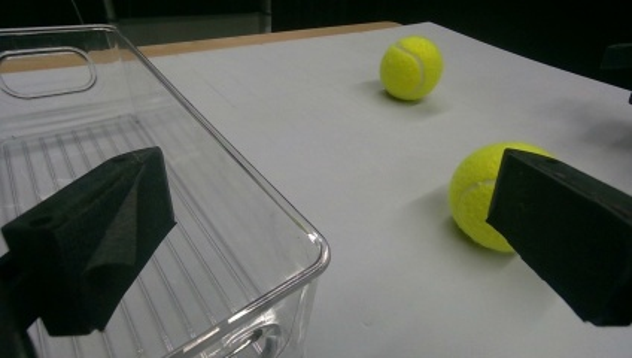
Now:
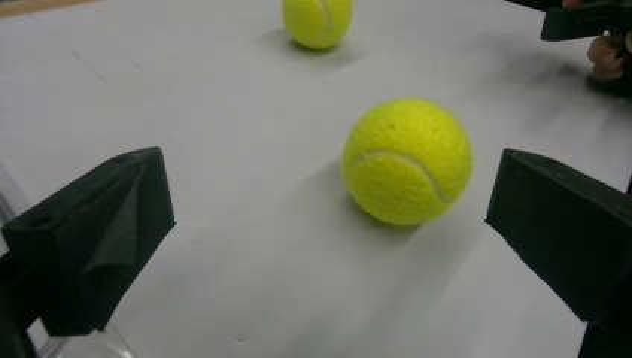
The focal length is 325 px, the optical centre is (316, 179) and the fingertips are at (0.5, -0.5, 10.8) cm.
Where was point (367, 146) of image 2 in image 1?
[482, 176]
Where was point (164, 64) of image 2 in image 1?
[280, 100]
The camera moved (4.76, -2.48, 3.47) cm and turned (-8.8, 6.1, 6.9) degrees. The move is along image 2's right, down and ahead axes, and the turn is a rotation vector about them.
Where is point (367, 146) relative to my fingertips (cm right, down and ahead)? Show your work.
In image 1: (482, 176)
Lens distortion: small
Without the rotation = (482, 176) rotated by (8.8, -6.1, -6.9) degrees = (438, 110)
Disparity in x = 438 − 367 = 71 px
Pixels from centre = 438 − 316 = 122 px
Depth = (focal length × move right − pixels from centre × move ahead) ÷ disparity = (325 × 4.76 − 122 × 3.47) ÷ 71 = (1547 − 423.34) ÷ 71 = 1123.66 ÷ 71 = 15.8 cm
Right of the camera = (x − centre x) × depth ÷ focal length = (367 − 316) × 15.8 ÷ 325 = 2.5 cm
Down from the camera = (y − centre y) × depth ÷ focal length = (146 − 179) × 15.8 ÷ 325 = -1.6 cm
From the fingertips = (right, down, depth) − fingertips = (2.5, -1.6, 15.8) − (0.5, -0.5, 10.8) = (2.0, -1.1, 5.0) cm
Between the fingers? no
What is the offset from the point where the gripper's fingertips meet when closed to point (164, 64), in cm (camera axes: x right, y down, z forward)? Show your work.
In image 1: (280, 100)
Lens distortion: small
Without the rotation = (280, 100) rotated by (8.8, -6.1, -6.9) degrees = (229, 50)
Disparity in x = 229 − 164 = 65 px
Pixels from centre = 229 − 316 = -87 px
Depth = (focal length × move right − pixels from centre × move ahead) ÷ disparity = (325 × 4.76 − (-87) × 3.47) ÷ 65 = (1547 − (-301.89)) ÷ 65 = 1848.89 ÷ 65 = 28.4 cm
Right of the camera = (x − centre x) × depth ÷ focal length = (164 − 316) × 28.4 ÷ 325 = -13.3 cm
Down from the camera = (y − centre y) × depth ÷ focal length = (64 − 179) × 28.4 ÷ 325 = -10.0 cm
From the fingertips = (right, down, depth) − fingertips = (-13.3, -10.0, 28.4) − (0.5, -0.5, 10.8) = (-13.8, -9.5, 17.6) cm
Between the fingers? no
